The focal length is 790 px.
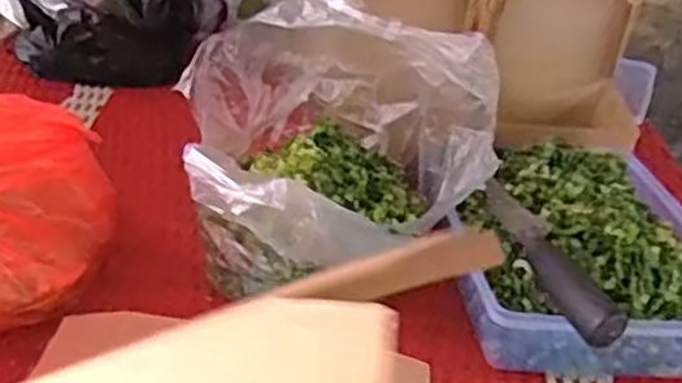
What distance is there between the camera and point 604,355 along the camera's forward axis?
1.805ft

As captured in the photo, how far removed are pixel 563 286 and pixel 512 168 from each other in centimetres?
16.5

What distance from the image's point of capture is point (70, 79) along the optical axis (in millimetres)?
935

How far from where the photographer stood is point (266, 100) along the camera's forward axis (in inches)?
26.00

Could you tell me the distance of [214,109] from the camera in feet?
1.857

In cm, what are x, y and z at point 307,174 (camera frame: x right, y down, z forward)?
(-2.8, -1.2, 60.9)

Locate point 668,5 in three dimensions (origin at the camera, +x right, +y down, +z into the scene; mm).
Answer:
(511, -289, 1372)

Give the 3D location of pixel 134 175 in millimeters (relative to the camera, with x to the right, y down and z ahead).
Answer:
(-202, -15, 751)

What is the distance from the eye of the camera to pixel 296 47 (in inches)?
25.54

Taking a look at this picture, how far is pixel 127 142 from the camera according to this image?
0.817 m

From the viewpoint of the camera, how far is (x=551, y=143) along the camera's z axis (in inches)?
27.29

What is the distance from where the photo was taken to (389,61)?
2.153 feet

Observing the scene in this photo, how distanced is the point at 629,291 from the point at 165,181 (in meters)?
0.424

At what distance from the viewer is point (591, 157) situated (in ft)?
2.243
